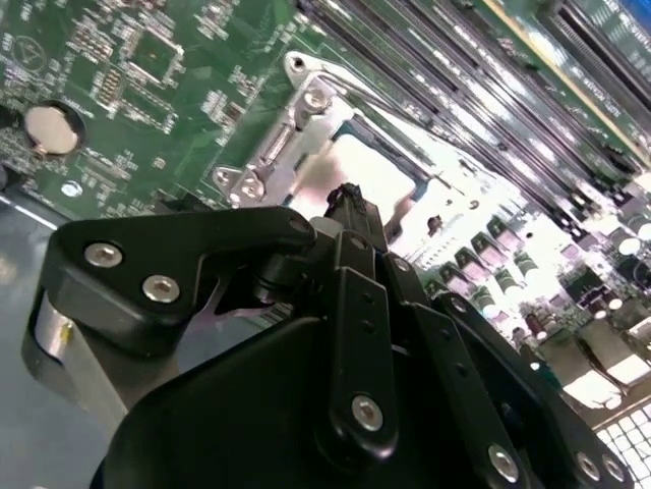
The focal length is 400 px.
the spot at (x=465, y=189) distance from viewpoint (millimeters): 174
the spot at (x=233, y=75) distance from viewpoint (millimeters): 155
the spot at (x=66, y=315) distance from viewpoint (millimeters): 71
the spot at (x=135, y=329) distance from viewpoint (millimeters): 68
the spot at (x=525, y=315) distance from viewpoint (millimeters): 209
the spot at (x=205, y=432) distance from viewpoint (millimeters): 57
